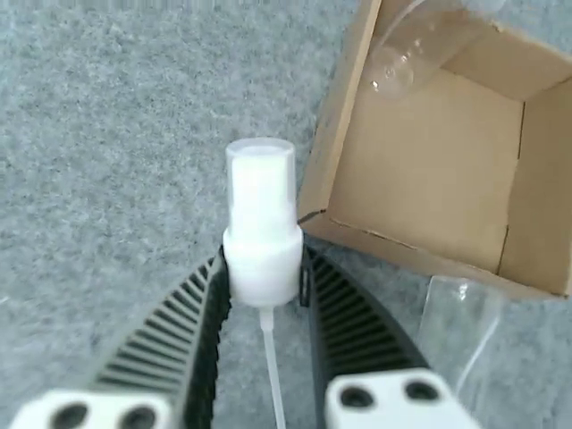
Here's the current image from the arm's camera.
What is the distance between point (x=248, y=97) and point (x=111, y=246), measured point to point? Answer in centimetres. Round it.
12
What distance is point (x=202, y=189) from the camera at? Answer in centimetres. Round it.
24
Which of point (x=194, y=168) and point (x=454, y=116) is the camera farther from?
point (x=454, y=116)
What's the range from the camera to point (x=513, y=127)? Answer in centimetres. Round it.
30
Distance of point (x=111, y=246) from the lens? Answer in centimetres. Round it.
22
